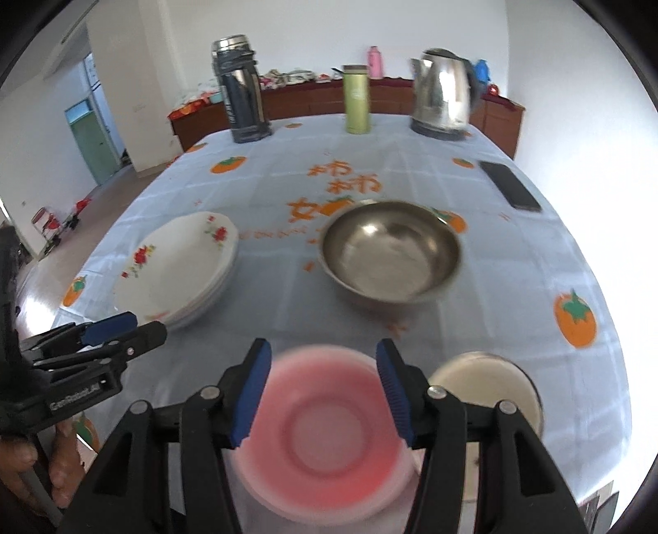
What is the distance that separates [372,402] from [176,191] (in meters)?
0.564

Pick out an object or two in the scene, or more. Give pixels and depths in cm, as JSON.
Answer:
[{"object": "pink plastic bowl", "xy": [325, 440], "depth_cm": 16.5}, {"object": "small pale dish", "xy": [490, 382], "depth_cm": 14.6}, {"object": "worktop", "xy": [535, 296], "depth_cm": 21.4}, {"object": "steel bowl", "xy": [391, 251], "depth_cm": 25.0}]

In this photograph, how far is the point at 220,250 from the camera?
27.9 cm

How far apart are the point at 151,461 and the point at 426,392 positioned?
0.291 feet

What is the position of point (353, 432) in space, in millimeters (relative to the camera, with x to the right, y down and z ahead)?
(24, 115, 166)

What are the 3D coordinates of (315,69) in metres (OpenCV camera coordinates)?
(-0.061, -2.092, 1.828)

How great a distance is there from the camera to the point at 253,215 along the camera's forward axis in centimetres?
36.0

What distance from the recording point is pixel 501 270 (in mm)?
243

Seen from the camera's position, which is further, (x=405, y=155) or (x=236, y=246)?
(x=405, y=155)

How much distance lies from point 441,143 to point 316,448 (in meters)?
0.632

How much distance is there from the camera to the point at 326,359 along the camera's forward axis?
0.161 metres

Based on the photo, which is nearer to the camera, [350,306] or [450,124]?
[350,306]

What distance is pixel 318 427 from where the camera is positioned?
17.2 cm

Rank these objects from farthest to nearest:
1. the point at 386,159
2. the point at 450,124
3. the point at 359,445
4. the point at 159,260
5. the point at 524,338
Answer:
the point at 450,124 → the point at 386,159 → the point at 159,260 → the point at 524,338 → the point at 359,445

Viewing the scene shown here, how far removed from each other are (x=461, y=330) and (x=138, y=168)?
4.549m

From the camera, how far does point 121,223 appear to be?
44.9cm

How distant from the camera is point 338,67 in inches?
70.09

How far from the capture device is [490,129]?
62.73 inches
